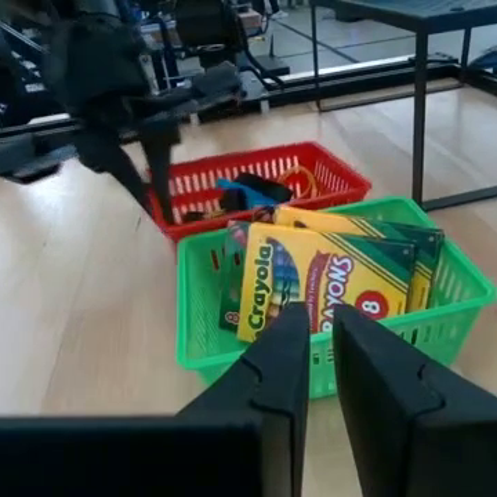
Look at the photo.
To line up with the red basket at (224, 166), the gripper should sidestep left.
To line up with the green basket at (436, 329), the gripper should sidestep right.
Relative to the green basket at (436, 329), the red basket at (224, 166) in camera depth is farther.
In image terms, the vertical direction the green basket at (436, 329) must move to reach the red basket at (224, 166) is up.
